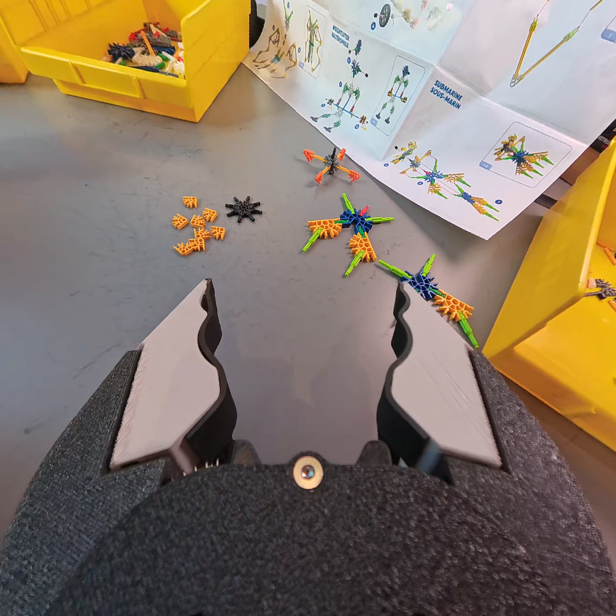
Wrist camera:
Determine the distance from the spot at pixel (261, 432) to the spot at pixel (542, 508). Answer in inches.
Estimated: 6.5 inches.
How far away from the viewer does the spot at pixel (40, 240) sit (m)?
It's 0.241 metres away.
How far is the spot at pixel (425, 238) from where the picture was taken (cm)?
Estimated at 30.4 centimetres.
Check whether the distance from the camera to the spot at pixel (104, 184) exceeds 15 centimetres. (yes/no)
Yes
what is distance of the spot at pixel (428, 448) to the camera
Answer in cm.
6.1 centimetres.
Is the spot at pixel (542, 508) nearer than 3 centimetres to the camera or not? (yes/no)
No
